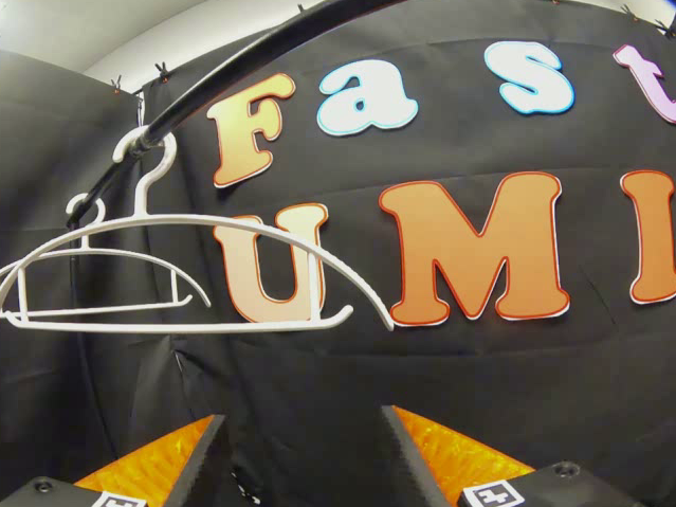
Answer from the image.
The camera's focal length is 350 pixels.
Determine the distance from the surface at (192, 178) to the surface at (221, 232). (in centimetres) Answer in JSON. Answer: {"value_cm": 21.7}
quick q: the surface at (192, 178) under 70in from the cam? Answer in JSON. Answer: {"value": true}
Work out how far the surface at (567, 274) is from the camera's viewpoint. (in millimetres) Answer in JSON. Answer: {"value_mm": 534}
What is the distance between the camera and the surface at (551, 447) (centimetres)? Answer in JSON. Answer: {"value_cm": 50.3}
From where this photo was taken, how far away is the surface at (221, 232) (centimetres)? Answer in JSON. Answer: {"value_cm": 81.9}
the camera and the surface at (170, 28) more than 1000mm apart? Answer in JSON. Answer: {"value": true}
